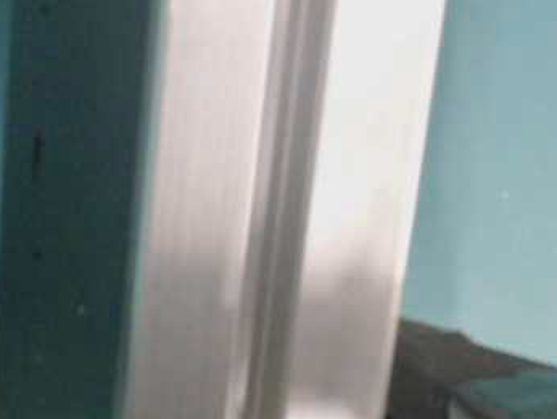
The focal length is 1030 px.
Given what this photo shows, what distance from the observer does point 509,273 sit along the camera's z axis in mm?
169

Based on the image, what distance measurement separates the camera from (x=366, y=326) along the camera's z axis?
0.113 m

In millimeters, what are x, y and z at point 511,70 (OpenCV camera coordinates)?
(35, -21, 163)

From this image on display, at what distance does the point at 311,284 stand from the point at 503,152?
0.069 metres

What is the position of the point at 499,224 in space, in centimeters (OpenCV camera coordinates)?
(3.5, 0.3, 16.7)

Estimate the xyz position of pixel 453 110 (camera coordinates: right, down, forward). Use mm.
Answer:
(27, -15, 162)

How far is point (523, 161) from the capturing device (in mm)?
166

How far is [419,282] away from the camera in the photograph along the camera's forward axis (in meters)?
0.166

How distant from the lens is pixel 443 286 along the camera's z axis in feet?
0.549

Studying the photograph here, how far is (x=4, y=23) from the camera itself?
14.0 centimetres

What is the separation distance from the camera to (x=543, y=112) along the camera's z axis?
166mm

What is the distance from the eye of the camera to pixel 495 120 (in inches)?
6.45

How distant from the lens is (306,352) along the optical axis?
0.111 metres
